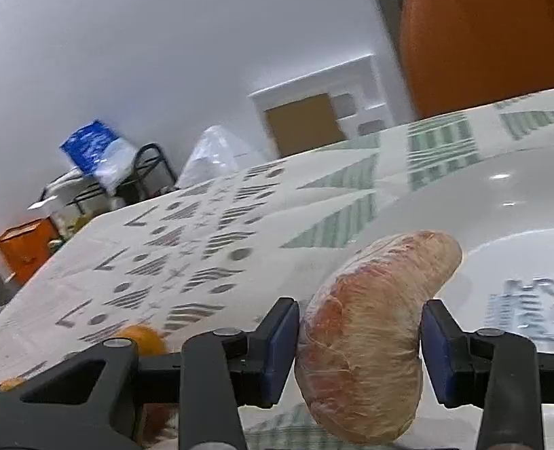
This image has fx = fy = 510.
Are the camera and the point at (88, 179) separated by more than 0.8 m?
Yes
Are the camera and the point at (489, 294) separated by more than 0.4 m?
No
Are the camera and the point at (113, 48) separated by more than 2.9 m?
No
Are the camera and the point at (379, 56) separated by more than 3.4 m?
No
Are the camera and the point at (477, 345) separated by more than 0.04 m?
Yes
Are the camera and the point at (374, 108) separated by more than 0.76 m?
Yes
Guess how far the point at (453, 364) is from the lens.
0.09 m
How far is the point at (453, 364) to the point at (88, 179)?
2.12 m
